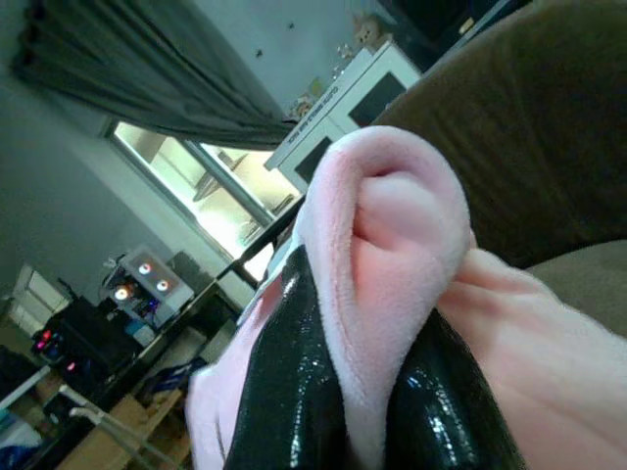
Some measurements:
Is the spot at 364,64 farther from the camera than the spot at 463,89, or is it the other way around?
The spot at 364,64.
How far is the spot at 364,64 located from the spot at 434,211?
151.0 cm.
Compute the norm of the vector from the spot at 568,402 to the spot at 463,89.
62.8 cm.
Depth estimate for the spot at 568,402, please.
8.2 cm.
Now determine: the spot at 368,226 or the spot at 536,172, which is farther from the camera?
The spot at 536,172.
